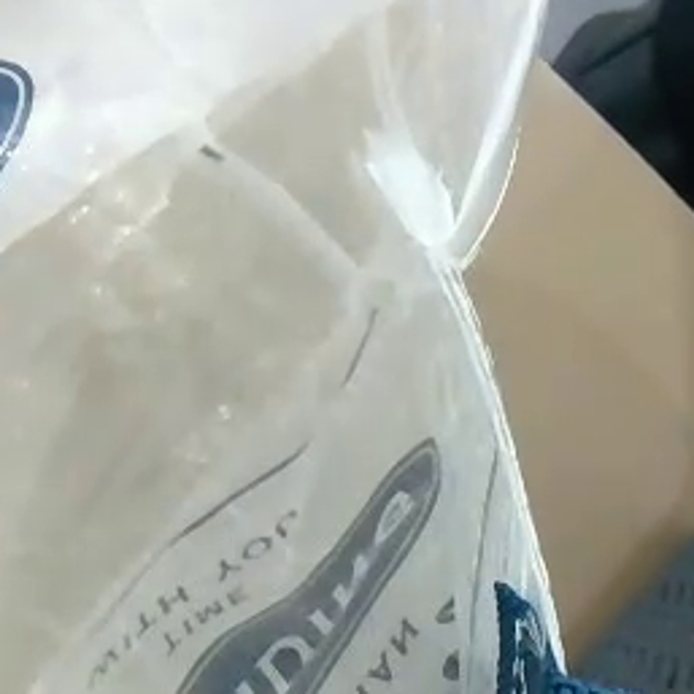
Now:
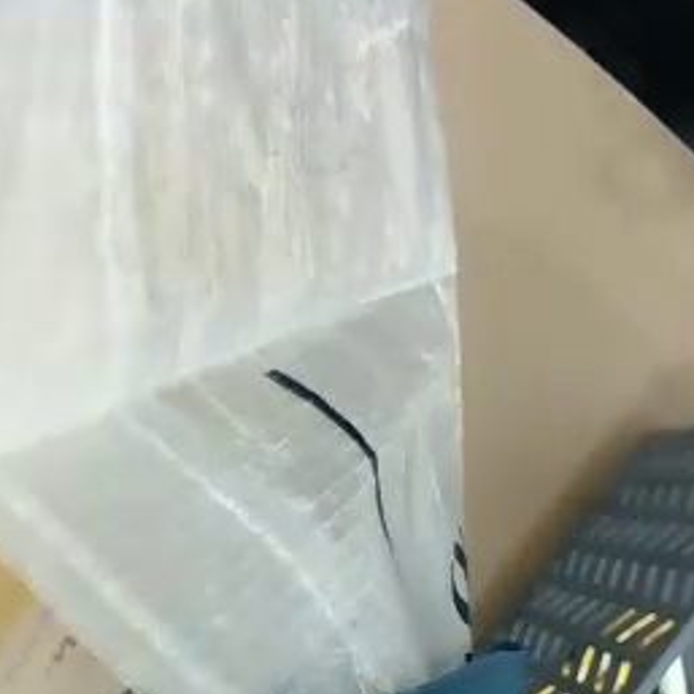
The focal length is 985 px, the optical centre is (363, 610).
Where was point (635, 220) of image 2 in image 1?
[689, 329]
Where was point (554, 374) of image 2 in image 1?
[605, 472]
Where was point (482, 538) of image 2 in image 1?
hidden
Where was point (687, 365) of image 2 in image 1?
out of view
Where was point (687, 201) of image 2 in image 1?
out of view
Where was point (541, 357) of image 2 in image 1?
[593, 456]
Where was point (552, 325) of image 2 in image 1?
[605, 426]
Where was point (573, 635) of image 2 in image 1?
out of view
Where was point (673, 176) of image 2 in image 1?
out of view
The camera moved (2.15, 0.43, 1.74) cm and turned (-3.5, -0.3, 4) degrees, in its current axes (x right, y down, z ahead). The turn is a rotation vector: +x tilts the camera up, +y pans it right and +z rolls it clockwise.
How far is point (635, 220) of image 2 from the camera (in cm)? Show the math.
Same point in image 1: (689, 329)
Lens distortion: too large to triangulate
Depth: about 36.5 cm
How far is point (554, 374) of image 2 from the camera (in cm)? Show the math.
Same point in image 1: (605, 472)
Lens distortion: too large to triangulate
Depth: about 36.6 cm
